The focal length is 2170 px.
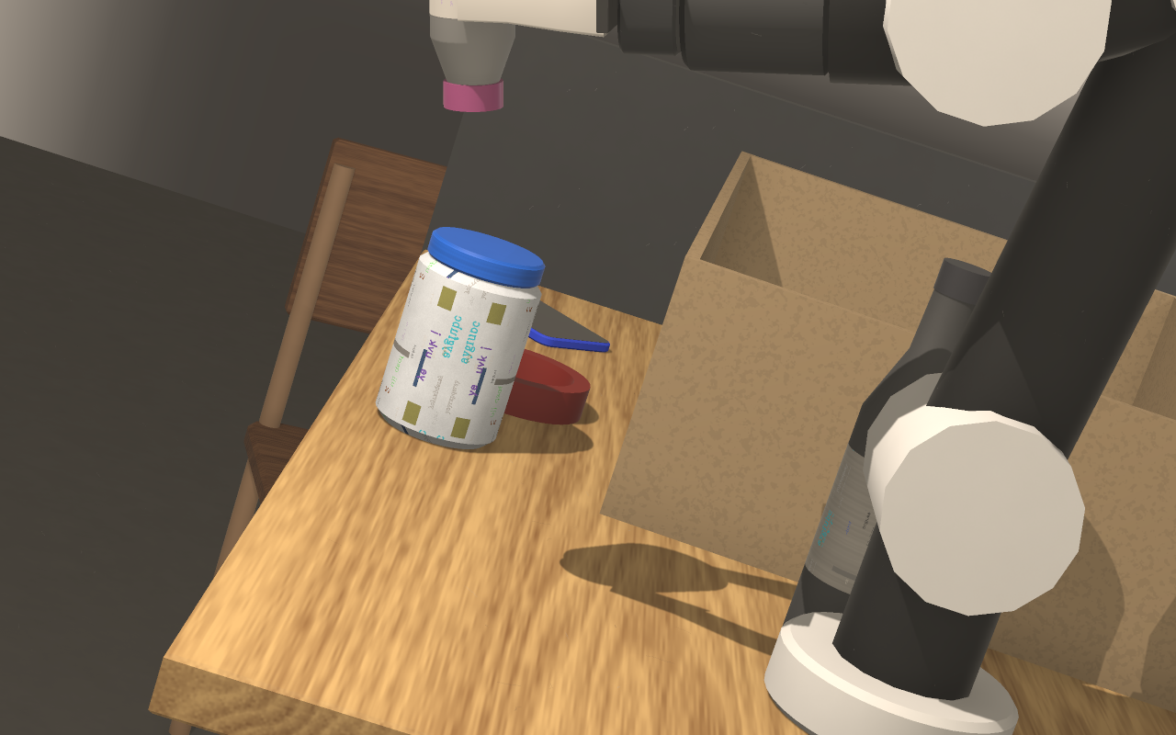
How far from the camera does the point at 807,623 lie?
115.5 centimetres

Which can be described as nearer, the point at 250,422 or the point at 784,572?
the point at 784,572

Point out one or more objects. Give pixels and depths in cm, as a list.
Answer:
- jar (460, 338): 135.3 cm

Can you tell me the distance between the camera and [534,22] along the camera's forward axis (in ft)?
3.38

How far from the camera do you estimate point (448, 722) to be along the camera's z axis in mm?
978

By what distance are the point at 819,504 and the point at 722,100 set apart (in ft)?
2.57

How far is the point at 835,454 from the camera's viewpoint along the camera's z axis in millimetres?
1319

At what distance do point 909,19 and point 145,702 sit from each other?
226.9cm

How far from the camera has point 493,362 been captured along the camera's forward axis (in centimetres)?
136.5

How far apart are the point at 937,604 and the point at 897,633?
0.04m

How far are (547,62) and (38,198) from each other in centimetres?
379.1

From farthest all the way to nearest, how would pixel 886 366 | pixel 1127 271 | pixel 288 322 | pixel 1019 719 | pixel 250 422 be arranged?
pixel 250 422
pixel 288 322
pixel 886 366
pixel 1019 719
pixel 1127 271

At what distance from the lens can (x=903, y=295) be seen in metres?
1.89

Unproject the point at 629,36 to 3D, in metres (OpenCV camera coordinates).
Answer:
(0.020, -0.156, 1.019)

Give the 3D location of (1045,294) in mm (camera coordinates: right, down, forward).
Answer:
(223, -36, 1056)

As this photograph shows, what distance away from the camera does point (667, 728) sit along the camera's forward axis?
1.05m

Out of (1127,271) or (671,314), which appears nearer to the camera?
(1127,271)

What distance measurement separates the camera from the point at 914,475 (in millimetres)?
1059
